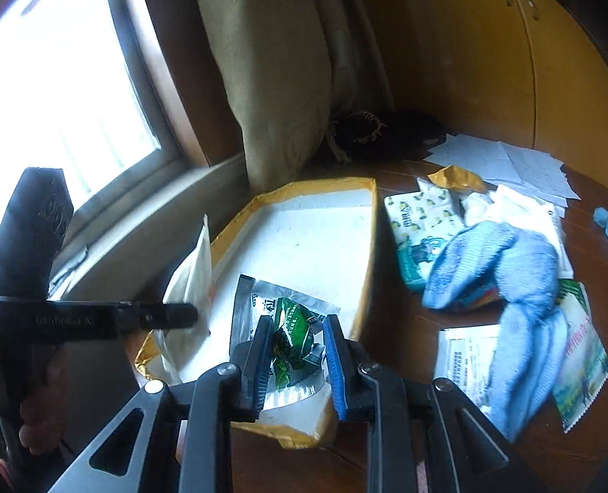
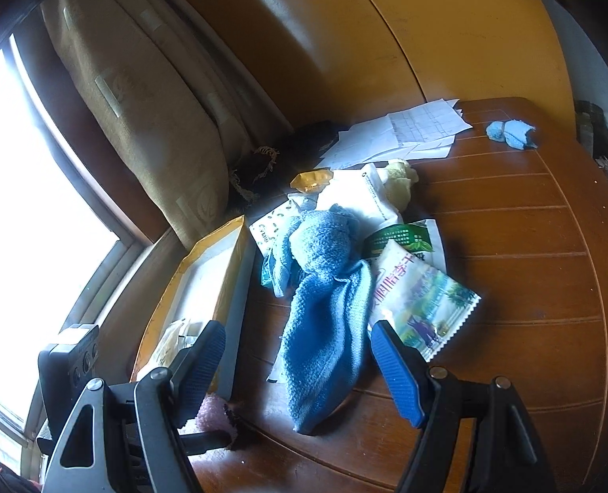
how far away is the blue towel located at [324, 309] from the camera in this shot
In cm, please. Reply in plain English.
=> Approximately 17.4 cm.
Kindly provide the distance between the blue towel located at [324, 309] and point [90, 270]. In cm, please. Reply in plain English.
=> Best guess: 59.2 cm.
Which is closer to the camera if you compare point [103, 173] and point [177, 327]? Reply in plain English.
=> That would be point [177, 327].
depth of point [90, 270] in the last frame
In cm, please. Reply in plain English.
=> I'd estimate 42.3 cm.
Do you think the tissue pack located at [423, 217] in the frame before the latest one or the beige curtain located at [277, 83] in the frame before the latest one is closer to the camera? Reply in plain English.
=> Should be the tissue pack.
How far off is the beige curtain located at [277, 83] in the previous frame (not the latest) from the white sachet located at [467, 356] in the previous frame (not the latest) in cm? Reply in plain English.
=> Close to 39.3 cm.
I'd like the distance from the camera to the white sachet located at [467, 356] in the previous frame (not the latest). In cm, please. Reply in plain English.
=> It's 13.8 cm away.
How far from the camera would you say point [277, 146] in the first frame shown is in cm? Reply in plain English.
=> Estimated at 34.7 cm.
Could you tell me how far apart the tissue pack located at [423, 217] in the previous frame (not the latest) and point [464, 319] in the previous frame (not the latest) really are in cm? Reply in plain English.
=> I get 11.0 cm.
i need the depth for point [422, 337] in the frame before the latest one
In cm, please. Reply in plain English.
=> Roughly 17.0 cm.
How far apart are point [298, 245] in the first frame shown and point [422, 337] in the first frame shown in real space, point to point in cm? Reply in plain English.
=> They're about 17.8 cm apart.
